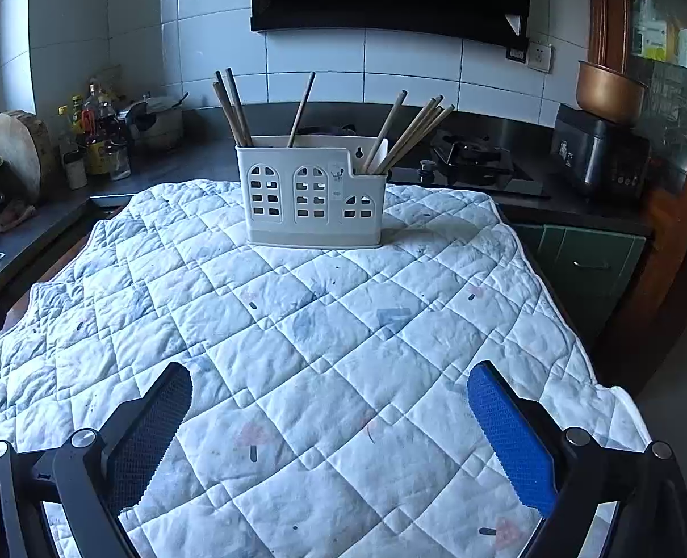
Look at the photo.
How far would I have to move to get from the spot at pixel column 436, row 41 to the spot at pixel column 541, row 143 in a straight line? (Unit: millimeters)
527 mm
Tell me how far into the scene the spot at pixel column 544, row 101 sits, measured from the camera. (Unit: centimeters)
100.3 cm
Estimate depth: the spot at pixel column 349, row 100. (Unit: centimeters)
107.1 cm
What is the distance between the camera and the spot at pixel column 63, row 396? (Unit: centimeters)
24.9 cm
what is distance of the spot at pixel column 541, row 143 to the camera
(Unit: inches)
42.3 in
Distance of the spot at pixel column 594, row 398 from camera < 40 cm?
yes
